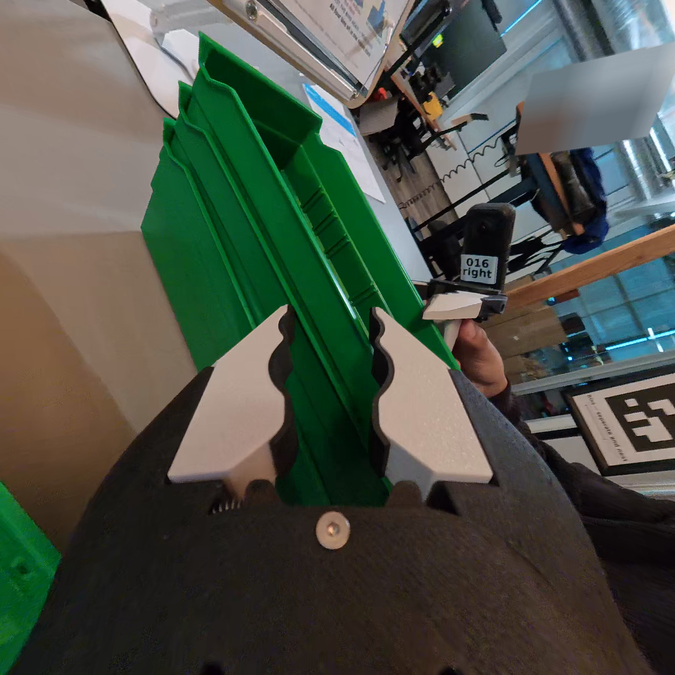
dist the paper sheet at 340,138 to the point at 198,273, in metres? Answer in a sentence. In the real scene, the paper sheet at 340,138 and the point at 198,273 are separated by 0.698 metres, point to point.
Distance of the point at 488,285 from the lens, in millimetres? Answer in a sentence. Looking through the camera, the point at 488,285 is about 306 millimetres away.
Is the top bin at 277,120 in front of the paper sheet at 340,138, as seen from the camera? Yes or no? yes
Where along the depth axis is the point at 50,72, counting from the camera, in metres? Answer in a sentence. Relative to the camera, the point at 50,72 sits at a depth of 0.239 metres.
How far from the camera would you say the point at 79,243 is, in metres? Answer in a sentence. The point at 79,243 is at a depth of 0.211 metres.
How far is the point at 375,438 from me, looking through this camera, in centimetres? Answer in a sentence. The point at 375,438 has a depth from the camera of 7.4 centimetres.
